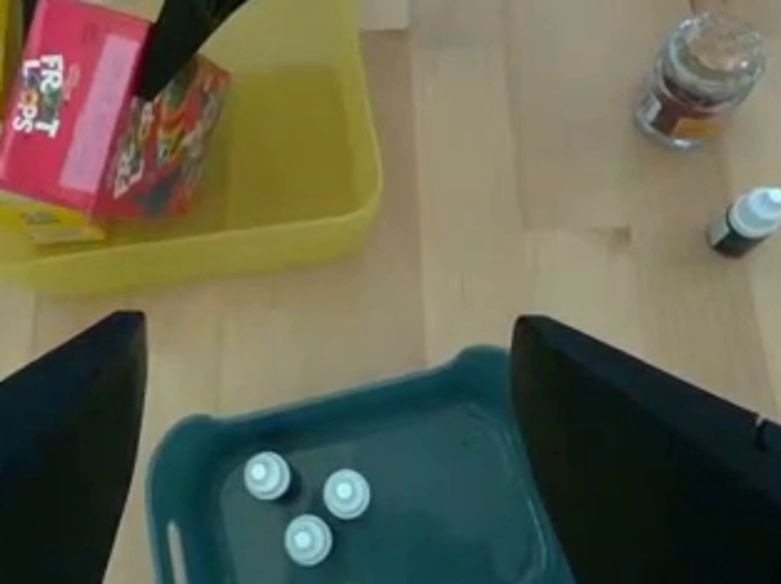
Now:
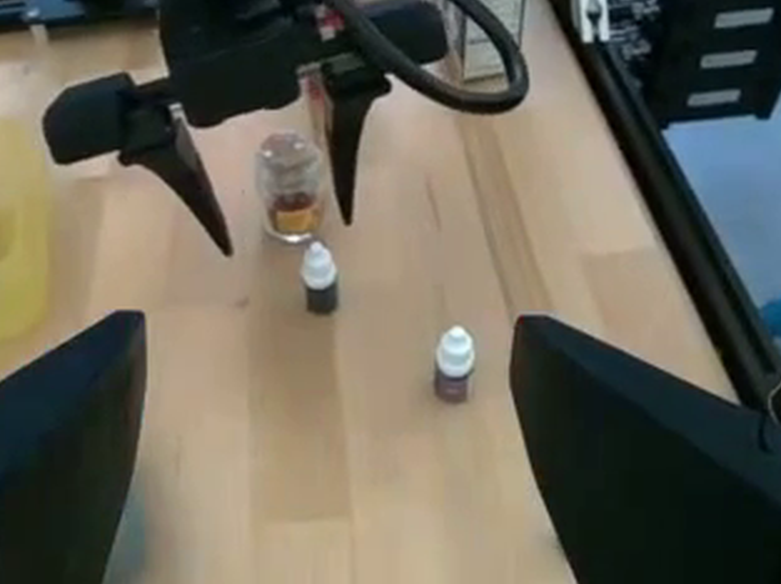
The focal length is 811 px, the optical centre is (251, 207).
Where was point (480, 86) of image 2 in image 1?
out of view
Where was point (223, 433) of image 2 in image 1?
hidden
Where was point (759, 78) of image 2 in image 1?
out of view
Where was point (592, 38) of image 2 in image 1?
out of view
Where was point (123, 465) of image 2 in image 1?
on the gripper
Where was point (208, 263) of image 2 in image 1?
[567, 168]
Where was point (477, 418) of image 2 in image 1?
out of view
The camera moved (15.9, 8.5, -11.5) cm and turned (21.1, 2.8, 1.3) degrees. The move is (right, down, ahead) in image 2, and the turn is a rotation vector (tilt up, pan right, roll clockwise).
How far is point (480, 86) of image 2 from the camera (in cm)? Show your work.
Match in image 1: out of view, so can't triangulate
Depth by eye ≈ 56.3 cm
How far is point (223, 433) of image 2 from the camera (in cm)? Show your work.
Match in image 1: hidden, so can't triangulate
Depth by eye ≈ 40.9 cm
